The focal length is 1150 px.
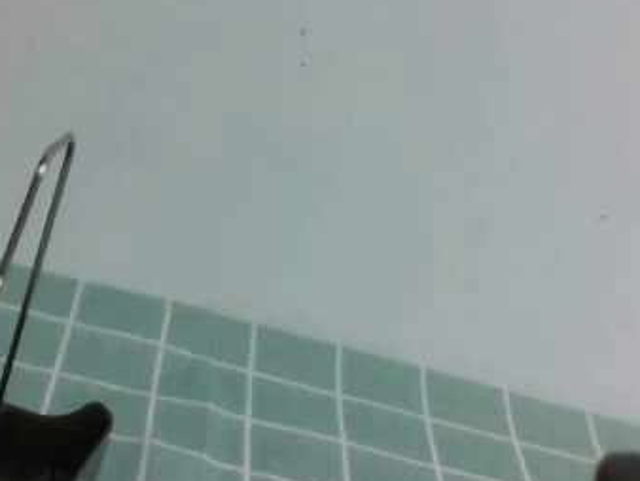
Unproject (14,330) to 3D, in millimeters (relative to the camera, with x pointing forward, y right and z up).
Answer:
(560, -151, -45)

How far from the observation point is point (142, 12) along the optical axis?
0.55 metres

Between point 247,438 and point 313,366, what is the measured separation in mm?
87

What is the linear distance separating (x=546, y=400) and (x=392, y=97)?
0.21 metres

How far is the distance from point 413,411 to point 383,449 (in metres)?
0.05

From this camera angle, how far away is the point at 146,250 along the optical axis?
2.023ft

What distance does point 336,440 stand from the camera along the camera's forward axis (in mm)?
566

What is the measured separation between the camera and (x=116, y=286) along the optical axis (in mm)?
625

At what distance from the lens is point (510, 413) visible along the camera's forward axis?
643mm

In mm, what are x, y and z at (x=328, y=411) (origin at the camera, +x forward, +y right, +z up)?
(587, 4, -87)

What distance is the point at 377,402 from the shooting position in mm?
610

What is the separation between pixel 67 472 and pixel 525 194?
27.4 cm

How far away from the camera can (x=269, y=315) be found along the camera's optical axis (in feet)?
2.10

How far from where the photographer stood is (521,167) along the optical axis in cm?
59.3

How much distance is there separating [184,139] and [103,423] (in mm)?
168

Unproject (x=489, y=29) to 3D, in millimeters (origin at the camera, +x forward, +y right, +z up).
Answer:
(555, 80, 100)

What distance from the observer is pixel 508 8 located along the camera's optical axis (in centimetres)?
55.0

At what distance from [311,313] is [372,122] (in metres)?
0.12
